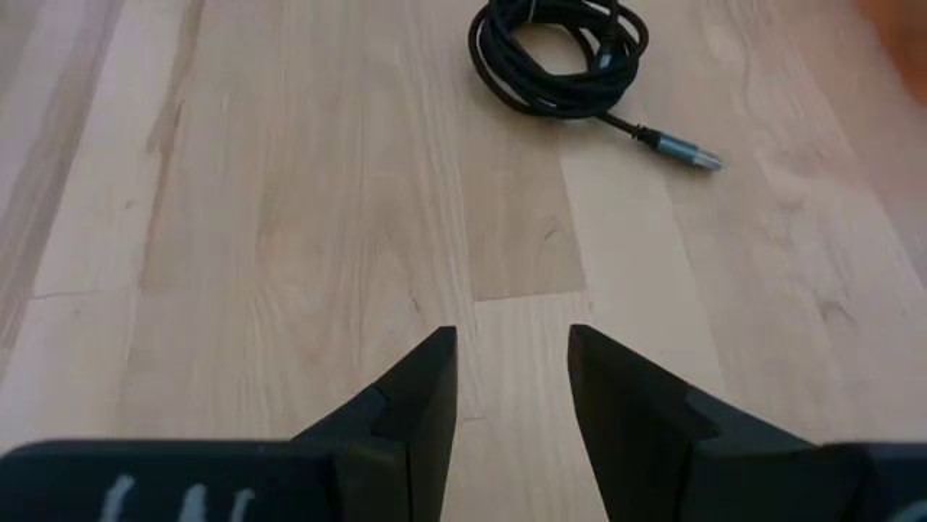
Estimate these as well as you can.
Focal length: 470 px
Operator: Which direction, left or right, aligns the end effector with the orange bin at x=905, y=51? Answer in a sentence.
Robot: Horizontally, the orange bin at x=905, y=51 is offset from the gripper to the right.
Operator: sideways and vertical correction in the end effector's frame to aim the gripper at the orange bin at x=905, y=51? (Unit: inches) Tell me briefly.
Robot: You'd move 8.4 in right and 2.9 in up.
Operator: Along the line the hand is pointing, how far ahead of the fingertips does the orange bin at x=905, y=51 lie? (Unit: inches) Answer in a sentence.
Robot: Along the gripper's pointing direction, the orange bin at x=905, y=51 lies ahead of the fingertips by 6.5 in.
